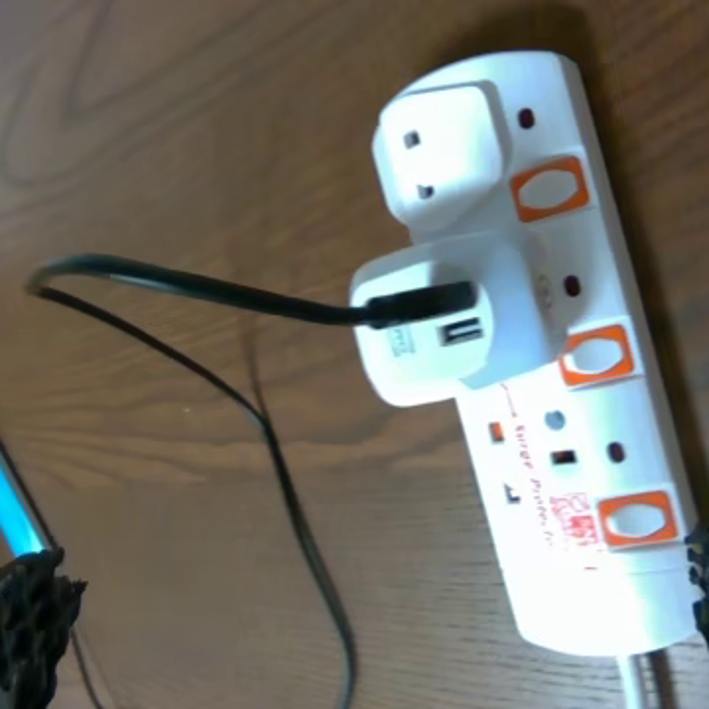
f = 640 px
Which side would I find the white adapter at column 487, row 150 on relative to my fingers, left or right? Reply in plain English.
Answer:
I'd say right.
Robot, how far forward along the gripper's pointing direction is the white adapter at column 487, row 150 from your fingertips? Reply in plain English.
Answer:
5.6 inches or so.
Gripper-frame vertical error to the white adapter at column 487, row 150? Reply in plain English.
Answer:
Move 1.8 inches up.
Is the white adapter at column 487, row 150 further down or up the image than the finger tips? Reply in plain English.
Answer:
In the image, the white adapter at column 487, row 150 appears further up.
